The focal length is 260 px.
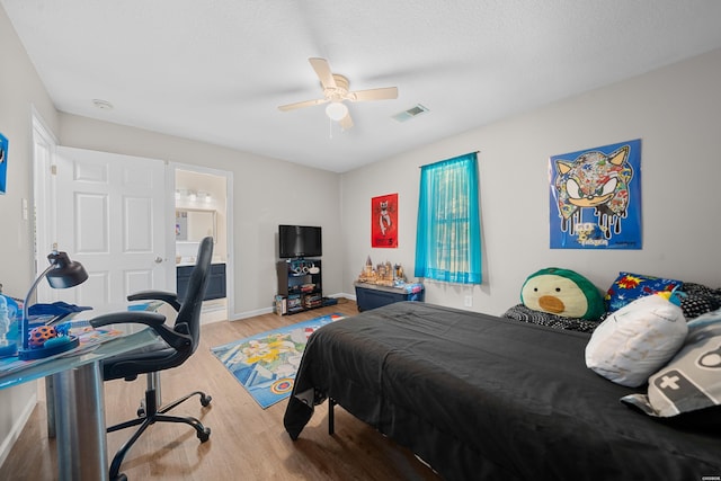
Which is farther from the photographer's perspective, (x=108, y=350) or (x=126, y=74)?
(x=126, y=74)

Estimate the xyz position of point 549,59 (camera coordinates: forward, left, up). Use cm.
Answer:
(206, -146, 141)

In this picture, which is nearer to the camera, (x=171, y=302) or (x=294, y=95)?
(x=171, y=302)

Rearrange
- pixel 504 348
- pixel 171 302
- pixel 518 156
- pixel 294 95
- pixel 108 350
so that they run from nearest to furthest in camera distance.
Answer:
pixel 108 350, pixel 504 348, pixel 171 302, pixel 294 95, pixel 518 156

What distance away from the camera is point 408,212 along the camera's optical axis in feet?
13.6

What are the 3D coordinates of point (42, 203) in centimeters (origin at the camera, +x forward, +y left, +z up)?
(258, 310, 36)

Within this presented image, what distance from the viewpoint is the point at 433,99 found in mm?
2627

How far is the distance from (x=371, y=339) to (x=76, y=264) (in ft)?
4.58

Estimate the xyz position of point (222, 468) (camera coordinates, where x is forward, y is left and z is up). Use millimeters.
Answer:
(1418, 739, -1218)

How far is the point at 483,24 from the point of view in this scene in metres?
1.72

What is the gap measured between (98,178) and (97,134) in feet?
1.85

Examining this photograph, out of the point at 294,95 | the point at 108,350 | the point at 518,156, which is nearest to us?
the point at 108,350

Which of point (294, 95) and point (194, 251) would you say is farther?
point (194, 251)

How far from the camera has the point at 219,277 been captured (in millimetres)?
4773

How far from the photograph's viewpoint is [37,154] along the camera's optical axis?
8.54 ft

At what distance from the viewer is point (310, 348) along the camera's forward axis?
163 centimetres

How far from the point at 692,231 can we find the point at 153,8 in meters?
4.09

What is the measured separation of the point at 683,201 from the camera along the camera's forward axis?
2.10 m

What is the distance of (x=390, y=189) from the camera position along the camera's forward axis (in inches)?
173

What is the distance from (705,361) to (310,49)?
2489 mm

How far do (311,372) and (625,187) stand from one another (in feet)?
9.91

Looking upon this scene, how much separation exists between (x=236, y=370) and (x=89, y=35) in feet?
9.00

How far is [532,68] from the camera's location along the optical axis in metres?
2.16
